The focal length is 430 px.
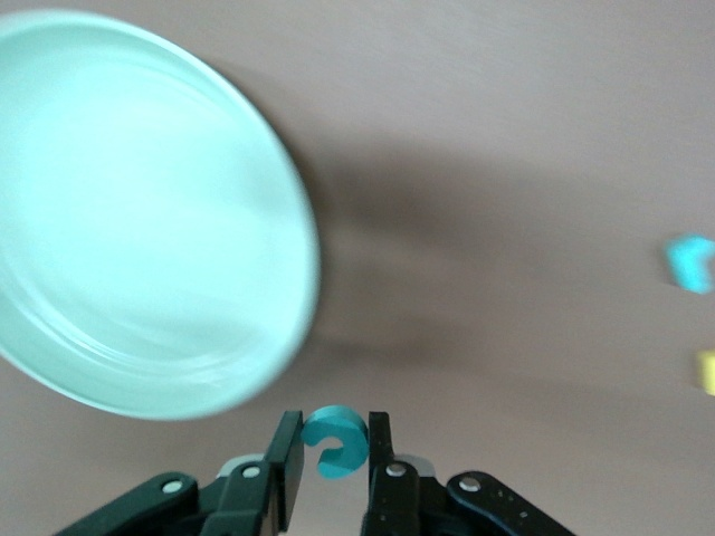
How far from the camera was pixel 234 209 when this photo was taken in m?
0.212

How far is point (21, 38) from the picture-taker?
0.174 m

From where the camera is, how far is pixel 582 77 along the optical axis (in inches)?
7.25

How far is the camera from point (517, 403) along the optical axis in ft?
0.803

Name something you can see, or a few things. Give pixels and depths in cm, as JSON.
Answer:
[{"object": "green plate", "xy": [135, 211], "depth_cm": 21.9}]

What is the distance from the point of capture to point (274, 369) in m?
0.225

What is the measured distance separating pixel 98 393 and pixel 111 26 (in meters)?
0.187

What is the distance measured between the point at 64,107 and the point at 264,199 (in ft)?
0.332

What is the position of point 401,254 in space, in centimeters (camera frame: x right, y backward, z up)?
(2.0, -21.9, 1.0)

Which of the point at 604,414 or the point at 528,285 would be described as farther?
the point at 604,414

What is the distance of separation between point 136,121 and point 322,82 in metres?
0.089

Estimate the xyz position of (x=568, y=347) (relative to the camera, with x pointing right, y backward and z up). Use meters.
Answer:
(0.110, -0.230, -0.040)

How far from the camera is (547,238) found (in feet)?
0.689

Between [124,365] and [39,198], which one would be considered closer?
[39,198]

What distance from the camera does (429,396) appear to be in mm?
248

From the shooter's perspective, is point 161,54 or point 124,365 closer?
point 161,54

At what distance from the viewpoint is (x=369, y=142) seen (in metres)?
0.201

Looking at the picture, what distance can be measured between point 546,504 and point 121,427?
0.276 m
